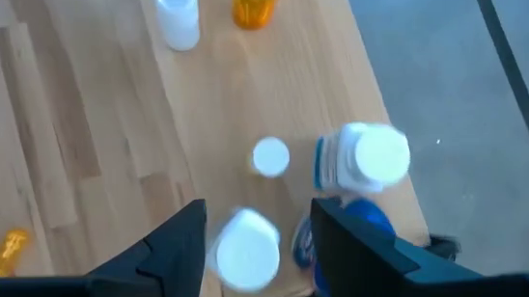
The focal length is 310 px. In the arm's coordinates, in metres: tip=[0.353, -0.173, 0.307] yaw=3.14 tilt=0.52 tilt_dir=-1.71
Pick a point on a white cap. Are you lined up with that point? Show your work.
White cap: at (247, 249)
Spot straight below the gripper: (229, 208)
Offset right in the picture ≈ 0.005 m
Offset up in the picture ≈ -0.024 m
Picture right, in the arm's axes = (cos(yaw), sin(yaw)) = (cos(3.14), sin(3.14)) = (-1.000, 0.002)
Picture up, in the arm's axes = (-sin(yaw), cos(yaw)) = (-0.002, -1.000)
Move = offset right × picture right + offset up × picture up = 0.005 × (-1.000, 0.002) + (-0.024) × (-0.002, -1.000) = (-0.005, 0.024) m
Goal = tip + move = (0.353, -0.173) + (-0.005, 0.024) = (0.348, -0.149) m
Distance to move = √((-0.005)² + 0.024²) = 0.025 m
Lined up (within 0.02 m)? 0.025 ≥ 0.02, so no
